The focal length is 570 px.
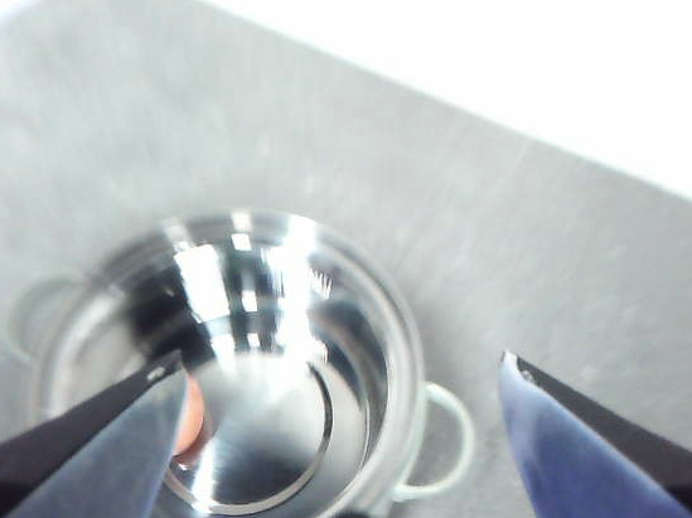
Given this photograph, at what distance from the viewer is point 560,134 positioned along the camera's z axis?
0.681m

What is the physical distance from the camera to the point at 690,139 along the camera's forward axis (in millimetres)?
609

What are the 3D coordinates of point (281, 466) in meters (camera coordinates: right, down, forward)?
(-0.048, 0.154, 0.423)

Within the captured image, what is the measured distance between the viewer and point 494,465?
45.7 centimetres

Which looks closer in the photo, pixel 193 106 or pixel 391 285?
pixel 391 285

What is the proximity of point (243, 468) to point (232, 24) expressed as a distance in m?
0.578

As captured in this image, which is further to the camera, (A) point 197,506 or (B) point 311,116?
(B) point 311,116

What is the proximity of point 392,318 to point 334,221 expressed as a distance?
0.779 feet

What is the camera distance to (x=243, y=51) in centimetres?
72.7

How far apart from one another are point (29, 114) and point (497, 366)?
564 millimetres

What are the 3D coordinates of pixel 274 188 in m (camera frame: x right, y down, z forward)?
(-0.077, -0.076, 0.606)

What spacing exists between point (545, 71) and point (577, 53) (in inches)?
1.59

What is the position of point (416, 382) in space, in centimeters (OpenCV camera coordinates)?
(4.3, 7.5, 34.4)

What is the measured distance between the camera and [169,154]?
0.619m

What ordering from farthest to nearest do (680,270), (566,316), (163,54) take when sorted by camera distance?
(163,54)
(680,270)
(566,316)

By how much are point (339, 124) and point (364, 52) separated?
132mm

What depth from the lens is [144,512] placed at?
109mm

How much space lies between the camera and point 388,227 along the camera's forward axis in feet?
1.932

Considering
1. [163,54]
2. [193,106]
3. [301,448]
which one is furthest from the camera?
[163,54]

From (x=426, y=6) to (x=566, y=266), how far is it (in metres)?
0.332

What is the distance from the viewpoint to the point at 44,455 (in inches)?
3.24

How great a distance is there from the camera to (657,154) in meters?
0.640

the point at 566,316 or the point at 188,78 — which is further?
the point at 188,78
